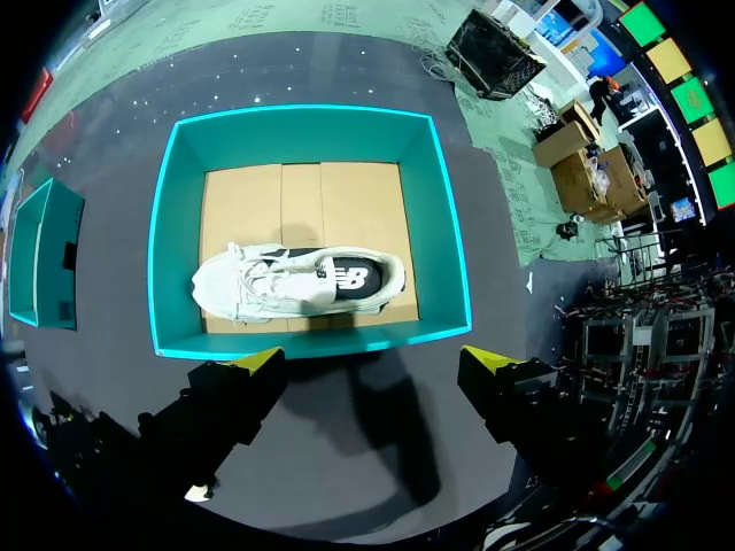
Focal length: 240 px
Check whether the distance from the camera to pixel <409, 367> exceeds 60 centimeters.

No

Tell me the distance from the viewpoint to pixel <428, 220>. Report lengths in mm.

343 millimeters

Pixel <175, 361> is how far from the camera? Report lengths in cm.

28 centimeters

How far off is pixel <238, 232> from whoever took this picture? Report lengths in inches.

13 inches

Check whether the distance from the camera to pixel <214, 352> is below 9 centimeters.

No

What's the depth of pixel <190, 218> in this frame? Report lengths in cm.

29 centimeters

